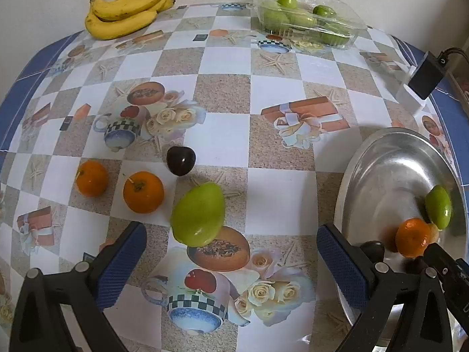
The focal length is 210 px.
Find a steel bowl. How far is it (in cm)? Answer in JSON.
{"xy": [392, 170], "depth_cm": 18.0}
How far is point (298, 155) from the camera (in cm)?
19.3
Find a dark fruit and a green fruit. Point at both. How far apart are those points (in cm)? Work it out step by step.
Dark fruit: at (180, 157), depth ≈ 17.5 cm
Green fruit: at (197, 219), depth ≈ 14.0 cm
Offset across the image ≈ 4.9 cm
Depth offset = 17.5 - 14.0 = 3.5 cm
Total distance = sqrt(offset across the image^2 + depth offset^2) = sqrt(4.9^2 + 3.5^2) = 6.0 cm
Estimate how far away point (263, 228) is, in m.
0.167
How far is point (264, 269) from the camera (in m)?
0.152
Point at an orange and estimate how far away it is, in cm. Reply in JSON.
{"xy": [143, 193], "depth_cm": 15.3}
